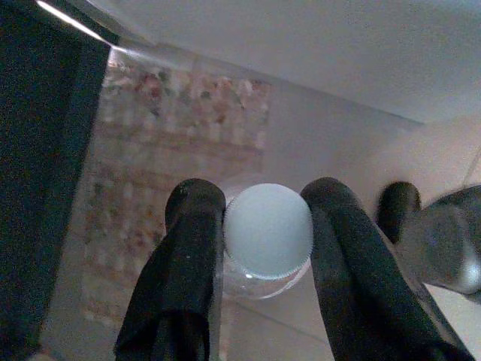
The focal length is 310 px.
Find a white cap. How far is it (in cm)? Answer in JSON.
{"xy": [267, 219], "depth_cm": 8.9}
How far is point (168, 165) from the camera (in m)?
0.70
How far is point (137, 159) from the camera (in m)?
0.71
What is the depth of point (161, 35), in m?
0.59
